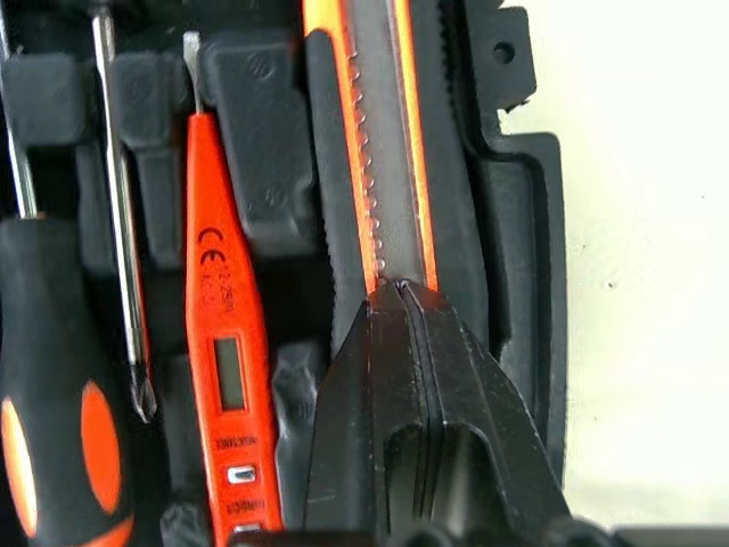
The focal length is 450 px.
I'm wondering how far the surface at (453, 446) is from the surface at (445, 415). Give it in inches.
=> I'd say 0.2 inches.
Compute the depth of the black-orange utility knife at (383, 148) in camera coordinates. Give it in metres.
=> Approximately 0.101 metres.
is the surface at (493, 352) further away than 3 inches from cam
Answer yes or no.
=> yes
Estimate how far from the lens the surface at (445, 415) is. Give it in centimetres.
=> 6.0 centimetres from the camera.
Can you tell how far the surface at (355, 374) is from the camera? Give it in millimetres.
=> Estimated at 69 millimetres.
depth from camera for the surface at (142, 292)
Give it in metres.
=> I'd estimate 0.106 metres.
